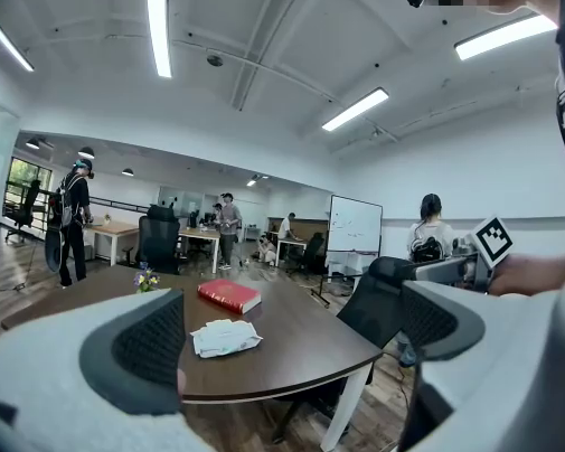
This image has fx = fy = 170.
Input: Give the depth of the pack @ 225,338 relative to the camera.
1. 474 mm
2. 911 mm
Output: 1. 474 mm
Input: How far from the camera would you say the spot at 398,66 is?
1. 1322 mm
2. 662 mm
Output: 1. 1322 mm
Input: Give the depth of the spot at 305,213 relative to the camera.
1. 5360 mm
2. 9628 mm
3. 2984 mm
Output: 1. 5360 mm
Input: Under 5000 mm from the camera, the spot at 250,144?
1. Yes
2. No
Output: 1. Yes
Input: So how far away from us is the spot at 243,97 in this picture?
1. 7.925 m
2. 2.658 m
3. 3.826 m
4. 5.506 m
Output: 2. 2.658 m
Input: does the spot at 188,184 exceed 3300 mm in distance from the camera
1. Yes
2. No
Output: 1. Yes
